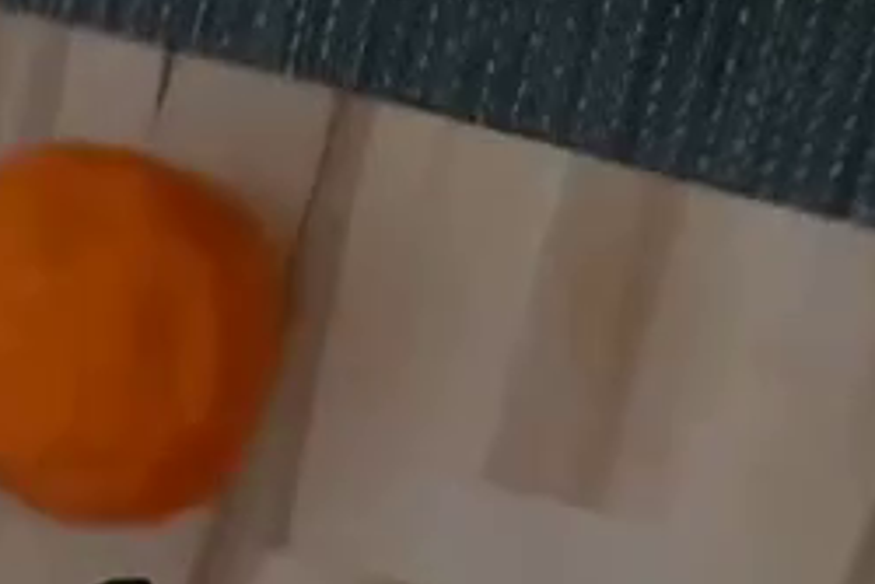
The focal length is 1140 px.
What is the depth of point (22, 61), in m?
0.247
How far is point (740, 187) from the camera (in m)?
0.250
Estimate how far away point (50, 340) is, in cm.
19.8
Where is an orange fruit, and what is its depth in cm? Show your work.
Pixel: (103, 333)
Endpoints: (32, 507), (164, 157)
Span in pixels = √((164 − 32)² + (507 − 157)²) = 374 px
Actual span ≈ 6.9 cm
Depth = focal length × actual span ÷ span in pixels = 1140 × 6.9 ÷ 374 = 21.0 cm
